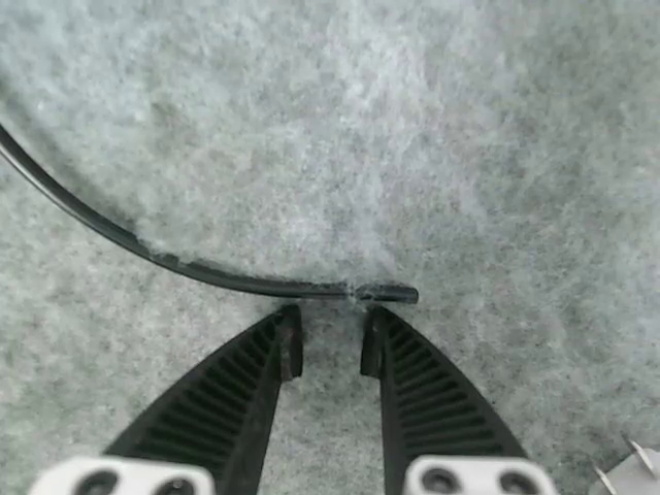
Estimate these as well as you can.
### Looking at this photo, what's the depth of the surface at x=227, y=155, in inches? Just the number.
4.6

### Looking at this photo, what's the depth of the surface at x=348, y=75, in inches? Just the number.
4.5

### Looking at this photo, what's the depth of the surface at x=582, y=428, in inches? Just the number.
5.7

